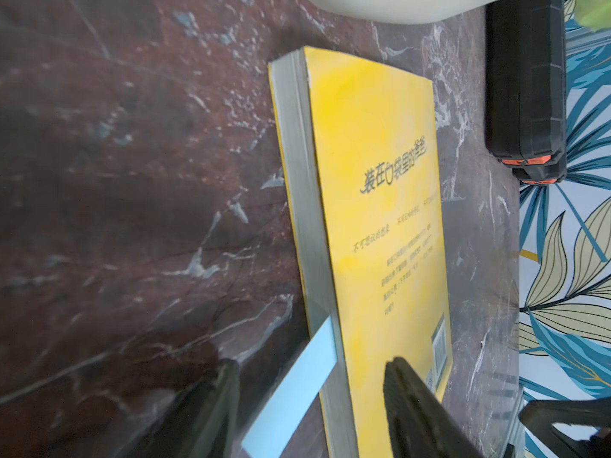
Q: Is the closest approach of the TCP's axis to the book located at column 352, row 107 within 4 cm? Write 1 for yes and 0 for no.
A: 0
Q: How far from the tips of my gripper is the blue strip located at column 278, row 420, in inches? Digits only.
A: 0.9
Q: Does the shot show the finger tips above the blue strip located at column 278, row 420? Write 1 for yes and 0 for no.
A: 1
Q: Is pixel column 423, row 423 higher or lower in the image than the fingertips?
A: lower
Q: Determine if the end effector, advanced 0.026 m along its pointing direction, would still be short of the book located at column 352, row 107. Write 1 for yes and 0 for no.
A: 1
